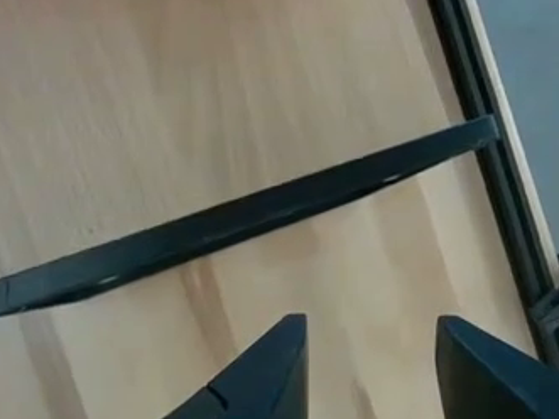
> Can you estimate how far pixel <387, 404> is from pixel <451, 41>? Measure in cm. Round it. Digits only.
27
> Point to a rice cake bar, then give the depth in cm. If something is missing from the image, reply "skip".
skip
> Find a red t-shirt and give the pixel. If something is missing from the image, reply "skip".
skip
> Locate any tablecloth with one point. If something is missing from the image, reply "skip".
skip
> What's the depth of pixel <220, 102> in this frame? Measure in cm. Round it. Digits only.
24
